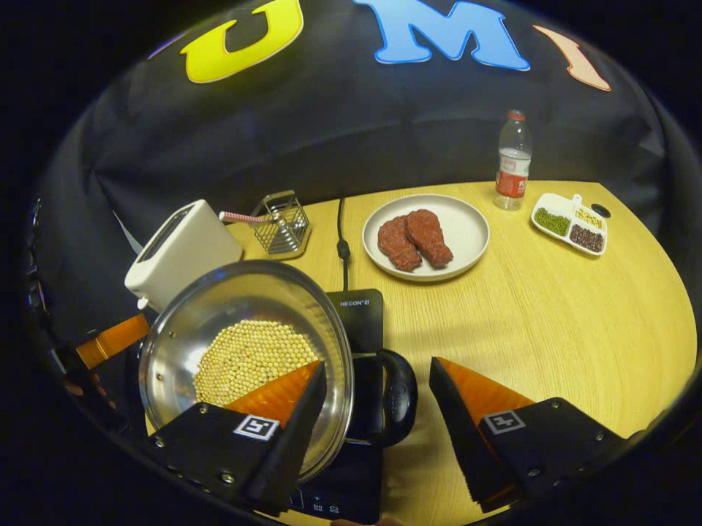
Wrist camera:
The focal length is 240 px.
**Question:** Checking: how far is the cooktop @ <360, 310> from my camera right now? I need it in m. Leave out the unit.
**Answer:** 0.239

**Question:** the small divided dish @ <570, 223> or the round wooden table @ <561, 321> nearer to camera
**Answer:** round wooden table

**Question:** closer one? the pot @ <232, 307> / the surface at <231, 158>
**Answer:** pot @ <232, 307>

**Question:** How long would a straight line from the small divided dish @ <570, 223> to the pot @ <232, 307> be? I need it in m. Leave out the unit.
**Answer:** 0.560

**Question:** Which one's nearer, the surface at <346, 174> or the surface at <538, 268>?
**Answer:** surface at <538, 268>

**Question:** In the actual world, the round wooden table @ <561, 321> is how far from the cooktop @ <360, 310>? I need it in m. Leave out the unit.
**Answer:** 0.262

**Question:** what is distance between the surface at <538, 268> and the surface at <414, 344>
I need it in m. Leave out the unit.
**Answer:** 0.227

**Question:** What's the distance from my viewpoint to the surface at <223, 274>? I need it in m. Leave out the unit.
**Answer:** 0.250

